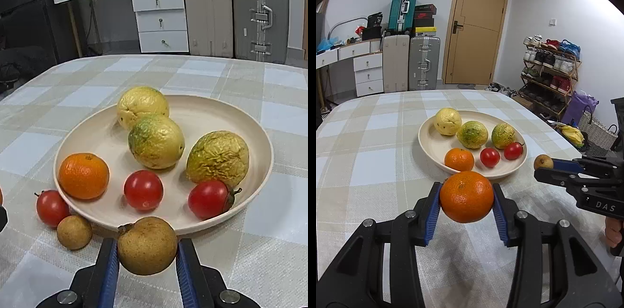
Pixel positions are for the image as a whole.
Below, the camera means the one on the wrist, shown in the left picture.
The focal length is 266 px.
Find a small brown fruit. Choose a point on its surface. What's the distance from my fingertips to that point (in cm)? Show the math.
Where the fingertips would meet: pixel (148, 256), depth: about 12.9 cm
Small brown fruit: pixel (73, 232), depth: about 17.8 cm
Ahead = object depth - fingertip depth = 17.8 - 12.9 = 4.9 cm
Right of the fingertips: about -5.2 cm
Down from the fingertips: about -0.3 cm
Straight-line distance = sqrt(ahead^2 + right^2 + down^2) = sqrt(4.9^2 + (-5.2)^2 + (-0.3)^2) = 7.2 cm
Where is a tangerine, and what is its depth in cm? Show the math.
Position in the image: (84, 174)
Edges: (56, 176), (109, 177)
Apparent size = sqrt((109 - 56)^2 + (177 - 176)^2) = 53 px
Real size: about 4.4 cm
Distance = focal length * real size / apparent size = 266 * 4.4 / 53 = 22.1 cm
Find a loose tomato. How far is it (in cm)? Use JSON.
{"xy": [51, 208], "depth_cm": 19.4}
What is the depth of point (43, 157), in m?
0.288
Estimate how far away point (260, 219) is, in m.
0.189
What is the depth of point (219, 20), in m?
1.378
